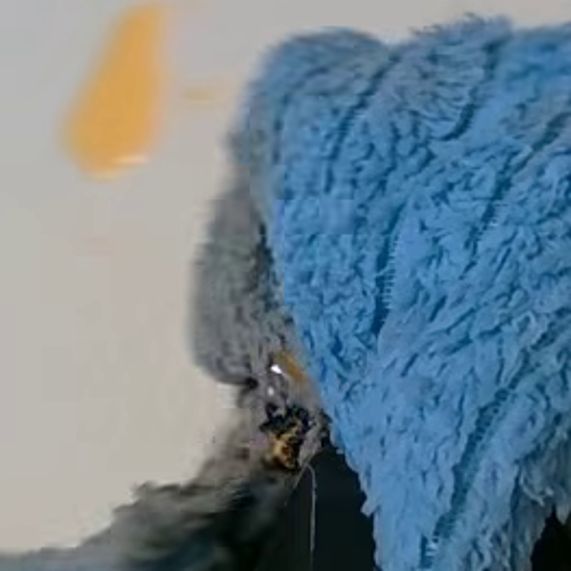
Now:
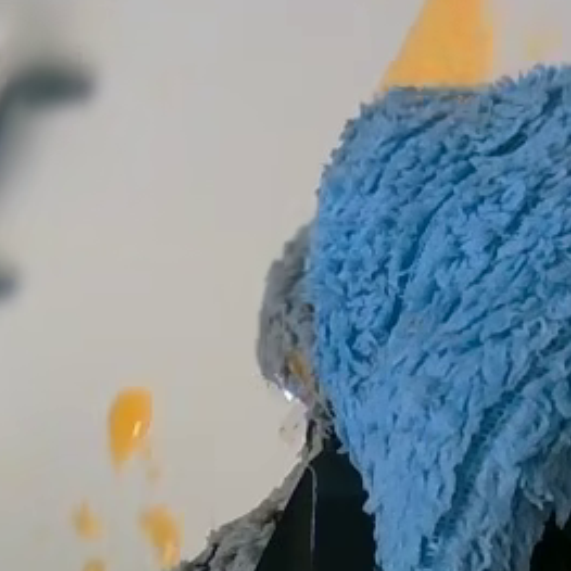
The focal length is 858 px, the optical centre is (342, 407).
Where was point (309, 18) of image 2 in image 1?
out of view
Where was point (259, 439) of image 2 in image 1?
out of view
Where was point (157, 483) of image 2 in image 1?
out of view
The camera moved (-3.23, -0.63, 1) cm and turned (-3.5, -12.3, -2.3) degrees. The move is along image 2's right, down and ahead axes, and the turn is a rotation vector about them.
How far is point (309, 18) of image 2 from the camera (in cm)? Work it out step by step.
Same point in image 1: out of view, so can't triangulate
Depth ~ 23.6 cm
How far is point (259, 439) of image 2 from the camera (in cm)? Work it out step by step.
Same point in image 1: out of view, so can't triangulate
Depth ~ 20.3 cm
